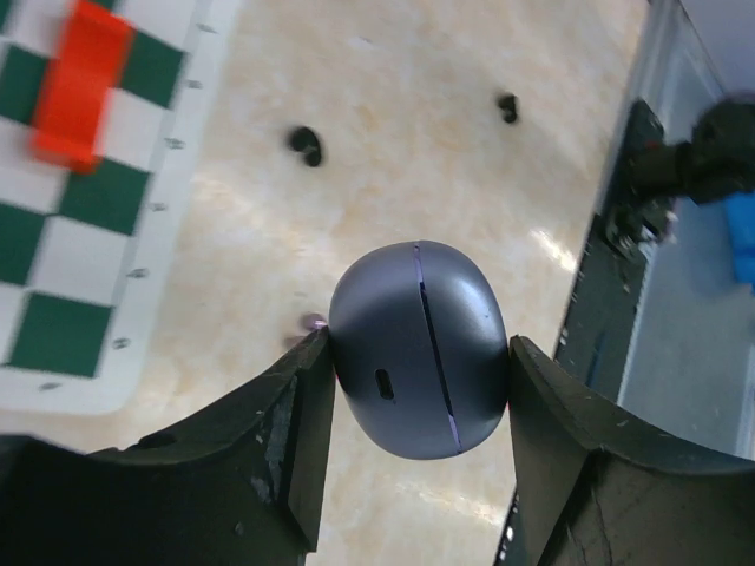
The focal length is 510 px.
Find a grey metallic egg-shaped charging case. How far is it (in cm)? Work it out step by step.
Location: (417, 329)
Endpoints: (399, 244), (441, 457)
Size in the image = √((441 - 399)² + (457 - 244)²) = 217 px
Physical size ≈ 5.9 cm
Distance from the camera = focal length · physical size / size in the image = 510 · 5.9 / 217 = 13.9 cm
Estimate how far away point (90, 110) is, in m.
0.248
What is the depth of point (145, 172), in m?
0.272
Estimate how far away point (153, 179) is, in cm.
27.5
